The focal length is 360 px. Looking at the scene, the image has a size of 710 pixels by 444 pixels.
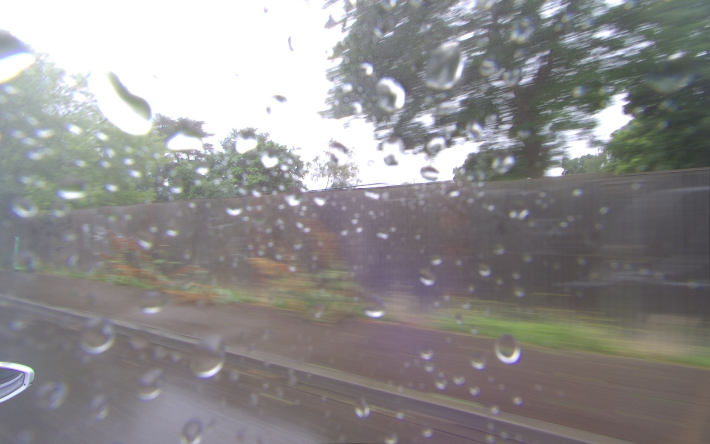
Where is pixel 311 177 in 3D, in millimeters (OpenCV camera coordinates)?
(-9175, -10430, 76275)

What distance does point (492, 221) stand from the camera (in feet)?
16.5

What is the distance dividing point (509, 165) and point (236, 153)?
55.0 metres

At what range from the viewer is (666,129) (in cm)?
2057

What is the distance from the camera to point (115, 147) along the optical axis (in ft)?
50.3

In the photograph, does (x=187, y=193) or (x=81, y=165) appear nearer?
(x=81, y=165)

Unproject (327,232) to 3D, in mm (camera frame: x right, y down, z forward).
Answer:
(-505, 60, 6530)

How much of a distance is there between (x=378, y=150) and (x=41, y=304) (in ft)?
36.9

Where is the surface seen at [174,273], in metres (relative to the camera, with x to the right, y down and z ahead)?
(-3.93, 0.93, 7.88)

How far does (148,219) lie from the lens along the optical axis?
9.48 meters

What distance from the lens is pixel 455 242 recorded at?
17.5 ft

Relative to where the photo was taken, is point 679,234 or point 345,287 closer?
point 679,234

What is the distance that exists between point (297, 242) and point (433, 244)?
271 cm

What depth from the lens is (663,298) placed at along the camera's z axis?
4.11 metres

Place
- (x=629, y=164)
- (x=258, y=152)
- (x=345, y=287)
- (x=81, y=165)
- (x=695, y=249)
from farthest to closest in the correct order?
(x=258, y=152), (x=629, y=164), (x=81, y=165), (x=345, y=287), (x=695, y=249)

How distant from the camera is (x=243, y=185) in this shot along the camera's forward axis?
65.4 metres

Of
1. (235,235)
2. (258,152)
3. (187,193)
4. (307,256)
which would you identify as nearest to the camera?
(307,256)

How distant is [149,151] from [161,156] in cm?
73

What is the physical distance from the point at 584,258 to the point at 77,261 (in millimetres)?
13913

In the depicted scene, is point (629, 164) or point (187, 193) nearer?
point (629, 164)

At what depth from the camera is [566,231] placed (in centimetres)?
453

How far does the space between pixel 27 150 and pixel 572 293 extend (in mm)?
16743

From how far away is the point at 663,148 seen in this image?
61.0ft
